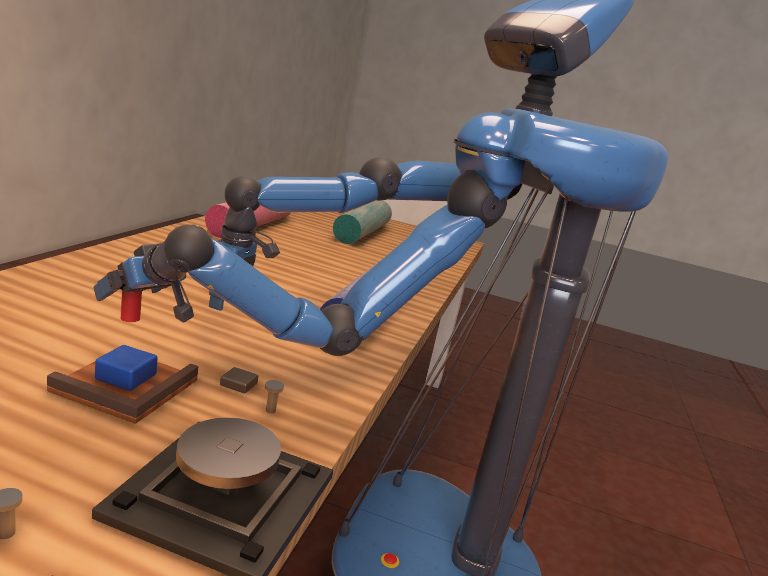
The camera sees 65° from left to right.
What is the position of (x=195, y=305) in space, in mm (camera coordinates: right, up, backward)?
(-493, -46, -1575)

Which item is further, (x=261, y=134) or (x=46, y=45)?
(x=261, y=134)

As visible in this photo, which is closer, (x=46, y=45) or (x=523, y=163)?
(x=523, y=163)

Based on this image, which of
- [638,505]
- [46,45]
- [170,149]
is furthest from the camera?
[170,149]

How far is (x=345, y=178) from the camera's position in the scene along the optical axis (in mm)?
1303

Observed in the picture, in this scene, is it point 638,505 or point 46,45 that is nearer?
point 638,505

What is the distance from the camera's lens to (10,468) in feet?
2.936

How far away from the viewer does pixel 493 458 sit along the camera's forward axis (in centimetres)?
144.6

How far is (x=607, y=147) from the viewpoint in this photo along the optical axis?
38.71 inches

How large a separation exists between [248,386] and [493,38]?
2.859 ft

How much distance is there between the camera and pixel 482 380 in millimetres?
3243

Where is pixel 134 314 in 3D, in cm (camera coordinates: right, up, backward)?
(-45.5, -4.8, -109.9)

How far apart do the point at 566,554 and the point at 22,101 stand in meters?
3.481

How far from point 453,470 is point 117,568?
1.801 metres

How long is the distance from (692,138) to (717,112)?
1.221 feet

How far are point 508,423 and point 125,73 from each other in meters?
3.708

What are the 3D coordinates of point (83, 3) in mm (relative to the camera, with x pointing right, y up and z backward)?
(-1755, 1662, -3520)

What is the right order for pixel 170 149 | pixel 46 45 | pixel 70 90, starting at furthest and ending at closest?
pixel 170 149 → pixel 70 90 → pixel 46 45

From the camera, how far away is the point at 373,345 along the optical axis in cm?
155.4

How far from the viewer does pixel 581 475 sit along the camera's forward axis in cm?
256.1

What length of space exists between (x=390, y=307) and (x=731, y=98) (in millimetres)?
7375

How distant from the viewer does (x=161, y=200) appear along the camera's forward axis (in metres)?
4.747

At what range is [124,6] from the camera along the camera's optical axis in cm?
382.9
